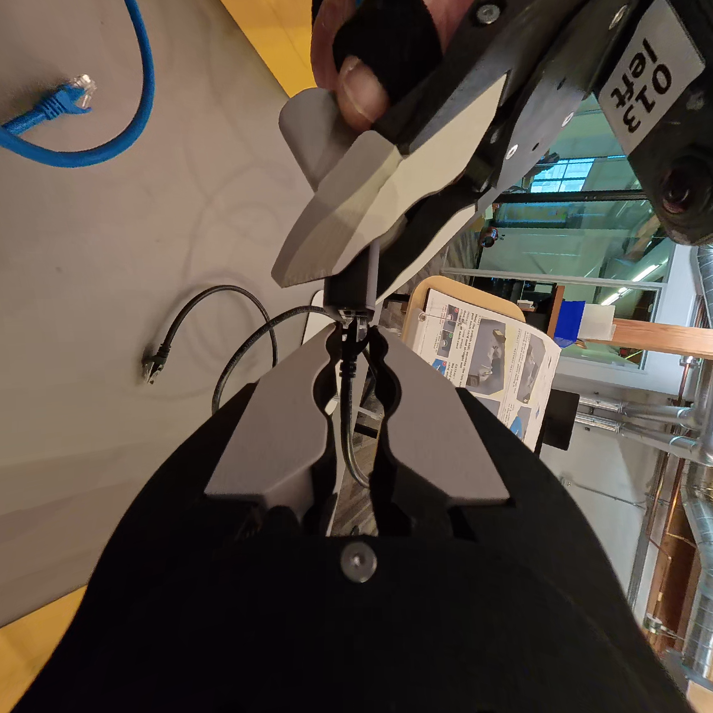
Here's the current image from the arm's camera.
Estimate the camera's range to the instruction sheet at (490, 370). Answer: About 20.1 inches
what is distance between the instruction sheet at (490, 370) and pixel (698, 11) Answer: About 18.0 inches
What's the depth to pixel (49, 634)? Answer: About 8.6 inches
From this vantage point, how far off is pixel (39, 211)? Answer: About 7.8 inches
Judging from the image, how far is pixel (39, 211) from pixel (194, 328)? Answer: About 5.5 inches
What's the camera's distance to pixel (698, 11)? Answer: About 3.5 inches
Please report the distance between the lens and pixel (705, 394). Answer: About 91.8 inches
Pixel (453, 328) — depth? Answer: About 18.9 inches
